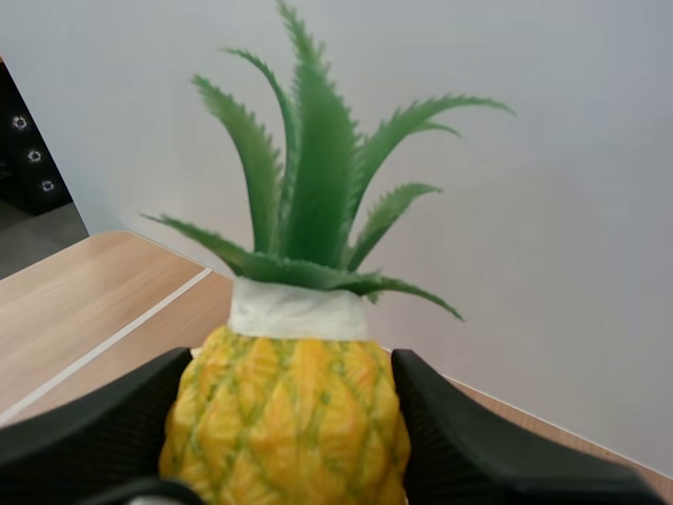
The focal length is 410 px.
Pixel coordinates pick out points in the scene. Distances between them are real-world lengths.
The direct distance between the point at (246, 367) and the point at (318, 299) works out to 0.02 m.
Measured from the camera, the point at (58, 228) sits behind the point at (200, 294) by 1.42 m.
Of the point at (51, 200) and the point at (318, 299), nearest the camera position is the point at (318, 299).
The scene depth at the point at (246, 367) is 0.09 m.
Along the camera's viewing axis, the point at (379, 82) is 0.31 m out.
